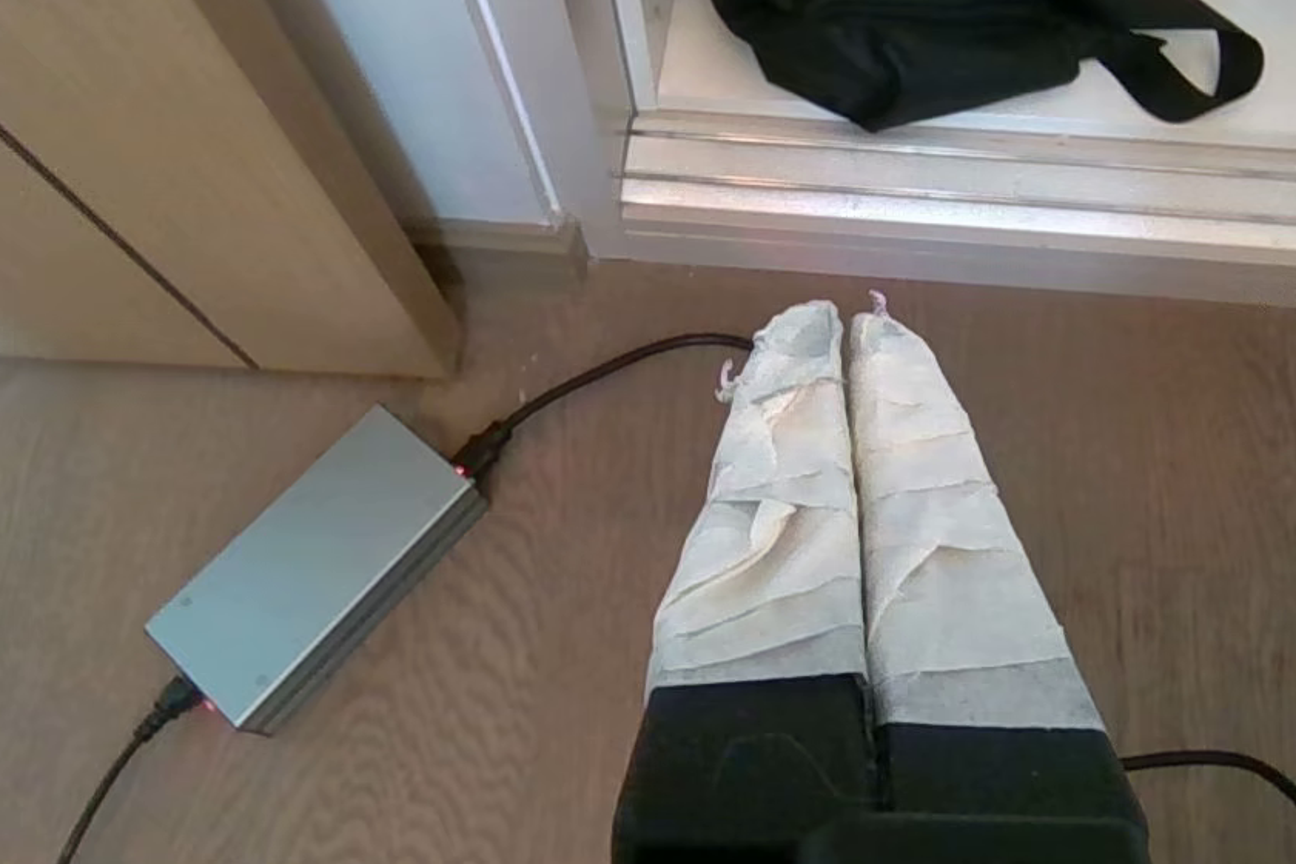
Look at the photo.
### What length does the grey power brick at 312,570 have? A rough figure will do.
Maybe 22 cm.

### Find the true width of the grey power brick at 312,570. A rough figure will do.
Looks like 11 cm.

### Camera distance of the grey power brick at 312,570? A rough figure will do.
68 cm or so.

